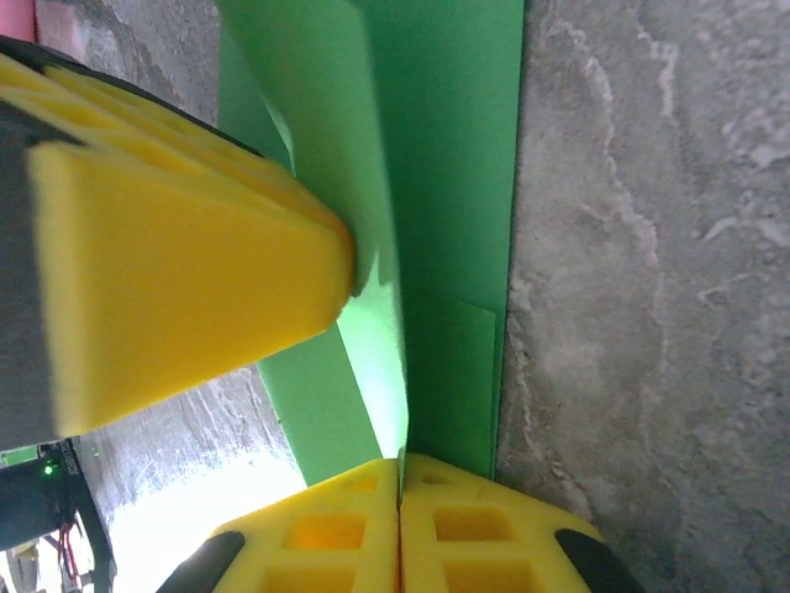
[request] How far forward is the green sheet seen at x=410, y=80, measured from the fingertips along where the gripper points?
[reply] Approximately 2.0 centimetres
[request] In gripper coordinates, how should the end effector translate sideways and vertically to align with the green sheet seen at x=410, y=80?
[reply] 0.1 centimetres to the right; 7.0 centimetres up
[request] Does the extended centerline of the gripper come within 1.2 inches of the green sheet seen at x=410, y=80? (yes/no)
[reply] No
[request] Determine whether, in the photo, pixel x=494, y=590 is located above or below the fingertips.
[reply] Below
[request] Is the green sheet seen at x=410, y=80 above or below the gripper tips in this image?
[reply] Above
